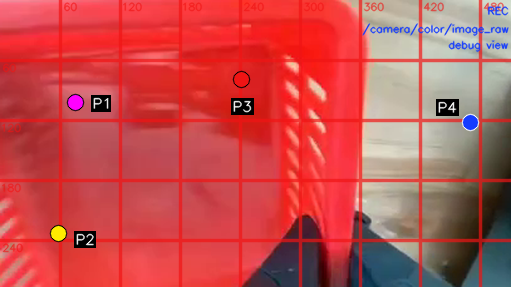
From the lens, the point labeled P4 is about 16.5 cm away.
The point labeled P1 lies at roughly 13.9 cm from the camera.
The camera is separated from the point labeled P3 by 14.2 cm.
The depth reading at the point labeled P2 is 15.5 cm.
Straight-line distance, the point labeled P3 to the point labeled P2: 8.9 cm.
